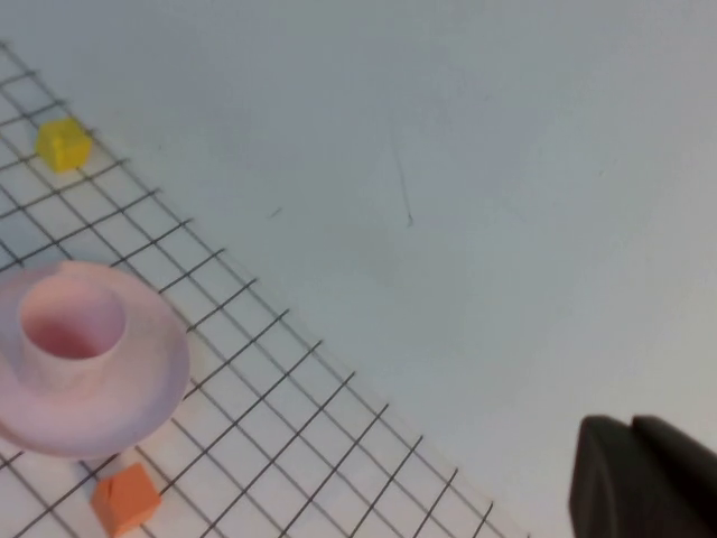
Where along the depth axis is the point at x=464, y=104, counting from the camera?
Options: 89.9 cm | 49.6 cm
49.6 cm

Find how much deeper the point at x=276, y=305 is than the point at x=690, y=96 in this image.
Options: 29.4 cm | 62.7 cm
29.4 cm

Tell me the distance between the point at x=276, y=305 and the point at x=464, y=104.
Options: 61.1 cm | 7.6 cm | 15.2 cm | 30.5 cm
30.5 cm

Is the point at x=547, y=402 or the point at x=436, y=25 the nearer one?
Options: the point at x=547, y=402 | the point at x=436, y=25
the point at x=436, y=25

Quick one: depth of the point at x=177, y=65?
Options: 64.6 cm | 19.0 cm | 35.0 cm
64.6 cm

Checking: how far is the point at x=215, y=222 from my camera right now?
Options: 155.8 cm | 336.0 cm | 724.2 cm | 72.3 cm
72.3 cm

